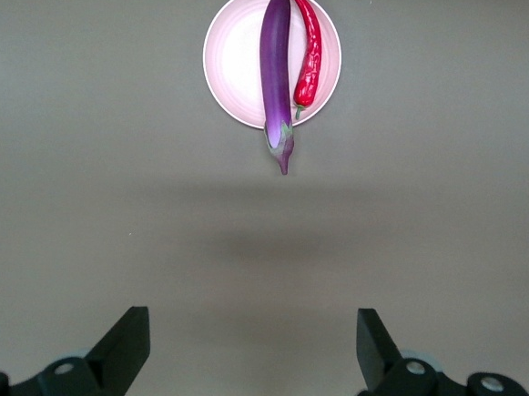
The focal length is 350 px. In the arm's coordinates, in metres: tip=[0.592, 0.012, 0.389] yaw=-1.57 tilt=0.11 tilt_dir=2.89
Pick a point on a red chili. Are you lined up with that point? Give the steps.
Red chili: at (307, 84)
Going straight down, the gripper lands at: (277, 172)
Error right in the picture ≈ 0.046 m
Error up in the picture ≈ 0.130 m
Picture right, in the arm's axes = (cos(yaw), sin(yaw)) = (cos(-1.57), sin(-1.57)) = (0.001, -1.000)
Picture up, in the arm's axes = (-sin(yaw), cos(yaw)) = (1.000, 0.001)
Move = error right × picture right + error up × picture up = 0.046 × (0.001, -1.000) + 0.130 × (1.000, 0.001) = (0.130, -0.046) m
New position = tip + move = (0.592, 0.012) + (0.130, -0.046) = (0.722, -0.034) m
Distance to move = √(0.130² + (-0.046)²) = 0.138 m
Lined up (within 0.02 m)? 0.138 ≥ 0.02, so no
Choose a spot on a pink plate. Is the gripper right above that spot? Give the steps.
Pink plate: at (232, 38)
Going straight down, the gripper lands at: (277, 172)
Error right in the picture ≈ -0.060 m
Error up in the picture ≈ 0.200 m
Picture right, in the arm's axes = (cos(yaw), sin(yaw)) = (cos(-1.57), sin(-1.57)) = (0.001, -1.000)
Picture up, in the arm's axes = (-sin(yaw), cos(yaw)) = (1.000, 0.001)
Move = error right × picture right + error up × picture up = -0.060 × (0.001, -1.000) + 0.200 × (1.000, 0.001) = (0.200, 0.060) m
New position = tip + move = (0.592, 0.012) + (0.200, 0.060) = (0.792, 0.072) m
Distance to move = √(0.200² + 0.060²) = 0.209 m
Lined up (within 0.02 m)? 0.209 ≥ 0.02, so no
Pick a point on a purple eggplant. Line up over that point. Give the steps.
Purple eggplant: at (275, 31)
Going straight down, the gripper lands at: (277, 172)
Error right in the picture ≈ 0.003 m
Error up in the picture ≈ 0.201 m
Picture right, in the arm's axes = (cos(yaw), sin(yaw)) = (cos(-1.57), sin(-1.57)) = (0.001, -1.000)
Picture up, in the arm's axes = (-sin(yaw), cos(yaw)) = (1.000, 0.001)
Move = error right × picture right + error up × picture up = 0.003 × (0.001, -1.000) + 0.201 × (1.000, 0.001) = (0.201, -0.003) m
New position = tip + move = (0.592, 0.012) + (0.201, -0.003) = (0.793, 0.009) m
Distance to move = √(0.201² + (-0.003)²) = 0.201 m
Lined up already (within 0.02 m)? 0.201 ≥ 0.02, so no
